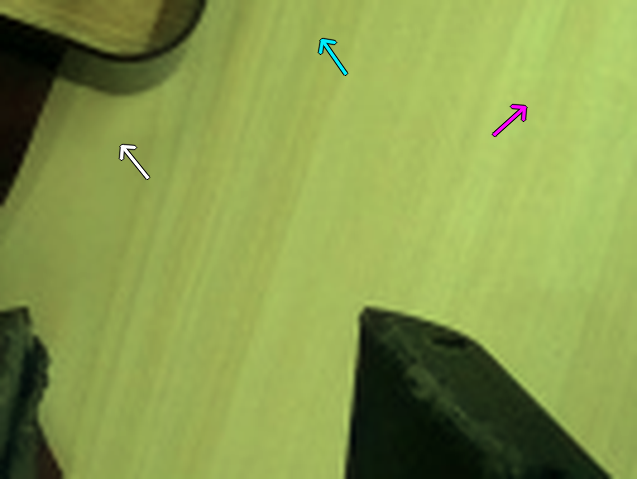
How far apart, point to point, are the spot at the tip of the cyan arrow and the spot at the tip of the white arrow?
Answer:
Approximately 0.060 m
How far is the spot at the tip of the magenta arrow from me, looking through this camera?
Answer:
Approximately 0.296 m
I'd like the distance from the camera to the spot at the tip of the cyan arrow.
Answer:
Approximately 0.285 m
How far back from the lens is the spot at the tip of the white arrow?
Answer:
Approximately 0.269 m
